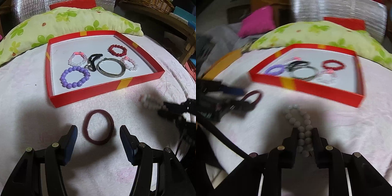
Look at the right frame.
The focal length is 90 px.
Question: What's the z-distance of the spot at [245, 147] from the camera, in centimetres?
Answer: roughly 12.0 cm

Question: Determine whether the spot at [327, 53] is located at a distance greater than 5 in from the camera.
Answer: yep

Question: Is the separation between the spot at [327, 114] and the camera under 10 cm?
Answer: nope

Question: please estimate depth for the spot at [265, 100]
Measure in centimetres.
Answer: roughly 17.8 cm

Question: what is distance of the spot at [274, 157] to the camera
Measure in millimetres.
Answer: roughly 62 mm

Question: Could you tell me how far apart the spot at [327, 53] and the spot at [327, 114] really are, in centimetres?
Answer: roughly 25.9 cm

